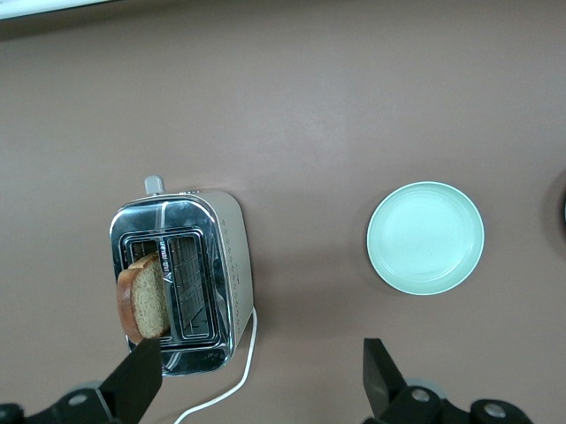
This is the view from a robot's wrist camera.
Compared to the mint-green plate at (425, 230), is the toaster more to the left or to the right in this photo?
Left
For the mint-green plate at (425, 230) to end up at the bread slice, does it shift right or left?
Left
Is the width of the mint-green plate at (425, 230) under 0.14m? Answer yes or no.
No
